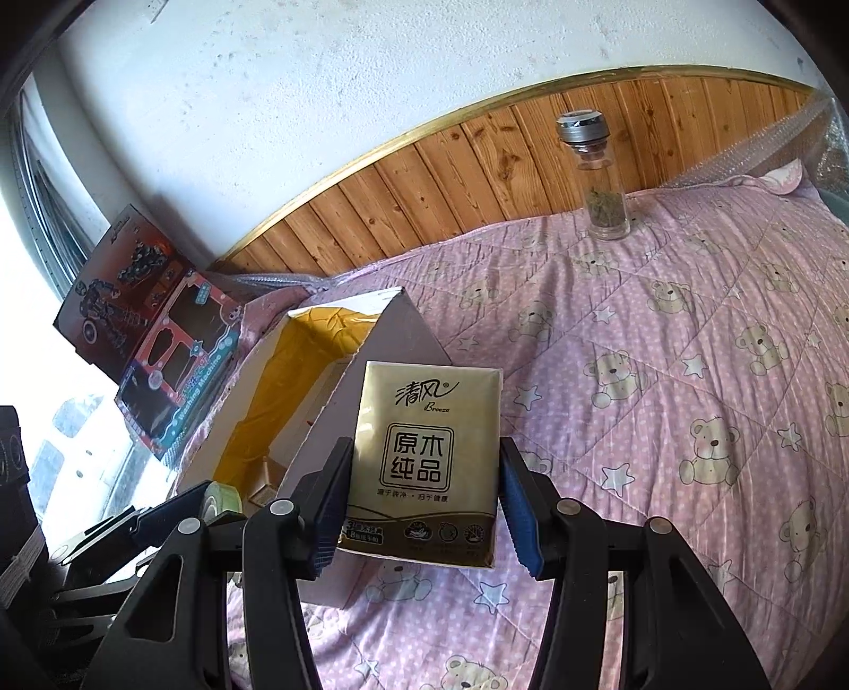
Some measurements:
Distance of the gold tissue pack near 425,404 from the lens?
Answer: It's 12 centimetres away.
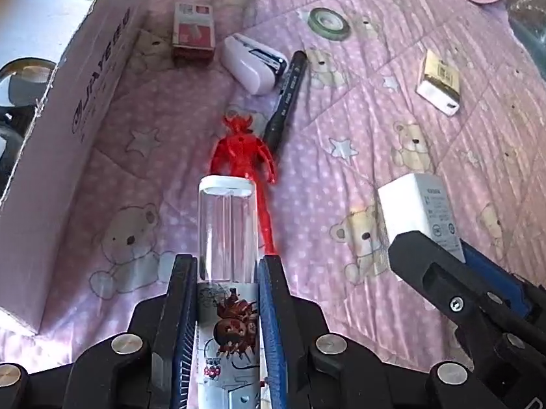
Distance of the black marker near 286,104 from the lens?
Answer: It's 33 centimetres away.
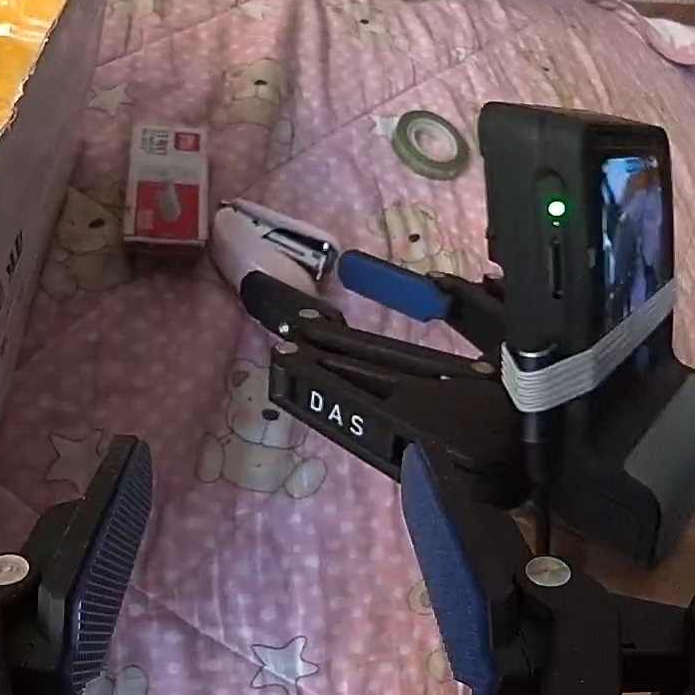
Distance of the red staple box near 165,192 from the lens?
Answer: It's 28 centimetres away.
